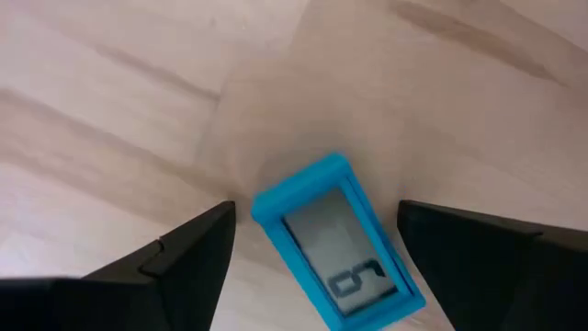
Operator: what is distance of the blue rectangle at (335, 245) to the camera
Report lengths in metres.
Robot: About 0.104m
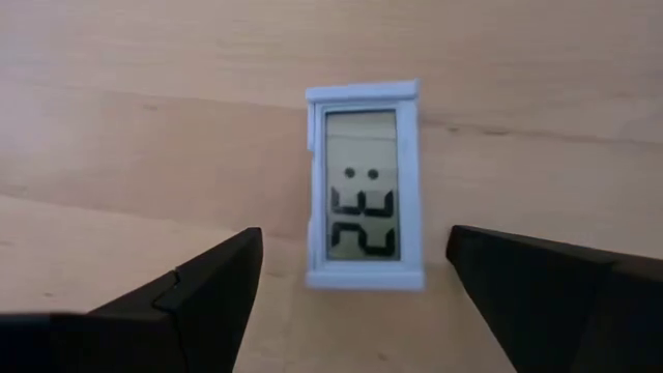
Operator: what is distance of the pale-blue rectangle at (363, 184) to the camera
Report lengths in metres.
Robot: About 0.101m
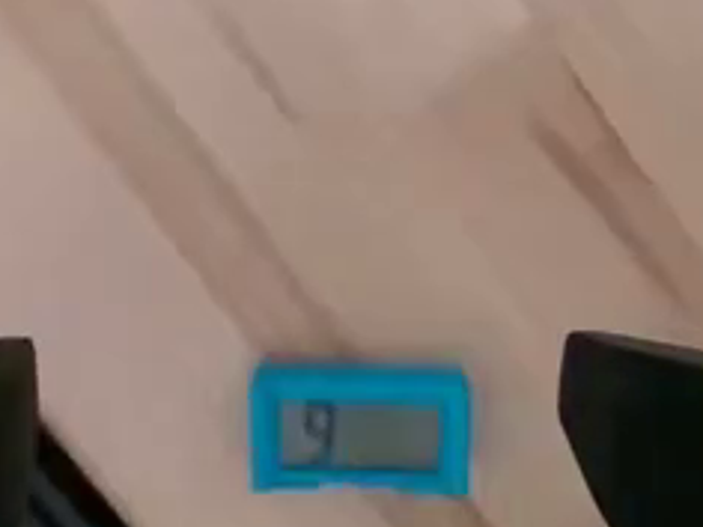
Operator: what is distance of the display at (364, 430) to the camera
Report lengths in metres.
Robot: About 0.284m
